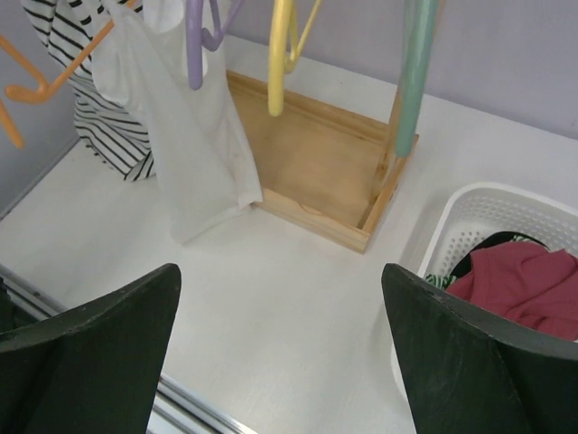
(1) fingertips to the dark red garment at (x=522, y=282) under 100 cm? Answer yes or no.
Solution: Yes
